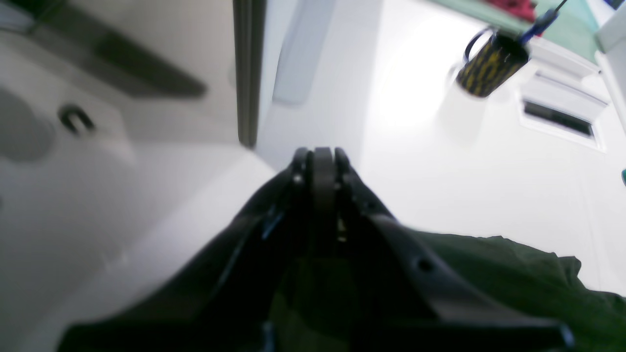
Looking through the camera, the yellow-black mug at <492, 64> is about 49.1 cm away.
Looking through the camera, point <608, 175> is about 53.1 cm away.
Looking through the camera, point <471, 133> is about 50.0 cm away.
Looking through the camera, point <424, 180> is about 43.8 cm away.
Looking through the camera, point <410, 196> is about 42.2 cm away.
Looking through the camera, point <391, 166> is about 43.6 cm away.
